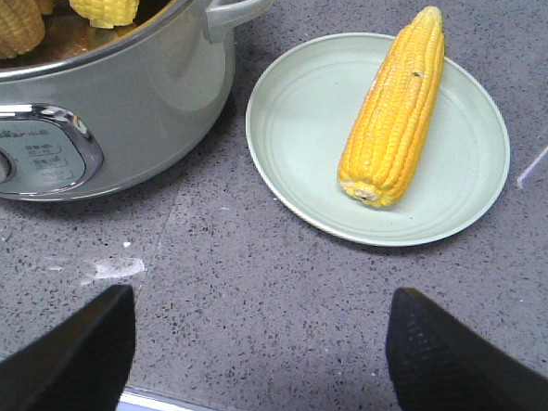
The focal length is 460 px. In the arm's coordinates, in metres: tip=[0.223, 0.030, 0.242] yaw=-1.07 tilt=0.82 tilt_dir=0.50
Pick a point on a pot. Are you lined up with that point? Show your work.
Pot: pixel (85, 124)
Going straight down, the gripper lands at: (257, 384)
Error right in the picture ≈ -0.097 m
Error up in the picture ≈ 0.121 m
Picture right, in the arm's axes = (cos(yaw), sin(yaw)) = (cos(-1.07), sin(-1.07)) = (0.480, -0.877)
Picture up, in the arm's axes = (-sin(yaw), cos(yaw)) = (0.877, 0.480)
Move = error right × picture right + error up × picture up = -0.097 × (0.480, -0.877) + 0.121 × (0.877, 0.480) = (0.060, 0.143) m
Target = tip + move = (0.223, 0.030) + (0.060, 0.143) = (0.283, 0.173) m
Length of the move = √(0.060² + 0.143²) = 0.155 m
Lined up (within 0.02 m)? 0.155 ≥ 0.02, so no
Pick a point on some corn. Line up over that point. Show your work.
Corn: pixel (378, 163)
Going straight down, the gripper lands at: (257, 384)
Error right in the picture ≈ 0.077 m
Error up in the picture ≈ 0.134 m
Picture right, in the arm's axes = (cos(yaw), sin(yaw)) = (cos(-1.07), sin(-1.07)) = (0.480, -0.877)
Picture up, in the arm's axes = (-sin(yaw), cos(yaw)) = (0.877, 0.480)
Move = error right × picture right + error up × picture up = 0.077 × (0.480, -0.877) + 0.134 × (0.877, 0.480) = (0.154, -0.003) m
Target = tip + move = (0.223, 0.030) + (0.154, -0.003) = (0.377, 0.027) m
Length of the move = √(0.154² + (-0.003)²) = 0.154 m
Lined up before the move (within 0.02 m)? 0.154 ≥ 0.02, so no
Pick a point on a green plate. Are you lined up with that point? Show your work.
Green plate: pixel (306, 99)
Going straight down, the gripper lands at: (257, 384)
Error right in the picture ≈ 0.035 m
Error up in the picture ≈ 0.218 m
Picture right, in the arm's axes = (cos(yaw), sin(yaw)) = (cos(-1.07), sin(-1.07)) = (0.480, -0.877)
Picture up, in the arm's axes = (-sin(yaw), cos(yaw)) = (0.877, 0.480)
Move = error right × picture right + error up × picture up = 0.035 × (0.480, -0.877) + 0.218 × (0.877, 0.480) = (0.208, 0.074) m
Target = tip + move = (0.223, 0.030) + (0.208, 0.074) = (0.431, 0.104) m
Length of the move = √(0.208² + 0.074²) = 0.221 m
Lined up (within 0.02 m)? 0.221 ≥ 0.02, so no
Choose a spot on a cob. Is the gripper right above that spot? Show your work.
Cob: pixel (104, 11)
Going straight down, the gripper lands at: (257, 384)
Error right in the picture ≈ -0.112 m
Error up in the picture ≈ 0.233 m
Picture right, in the arm's axes = (cos(yaw), sin(yaw)) = (cos(-1.07), sin(-1.07)) = (0.480, -0.877)
Picture up, in the arm's axes = (-sin(yaw), cos(yaw)) = (0.877, 0.480)
Move = error right × picture right + error up × picture up = -0.112 × (0.480, -0.877) + 0.233 × (0.877, 0.480) = (0.151, 0.210) m
Target = tip + move = (0.223, 0.030) + (0.151, 0.210) = (0.374, 0.240) m
Length of the move = √(0.151² + 0.210²) = 0.259 m
Lined up (within 0.02 m)? 0.259 ≥ 0.02, so no
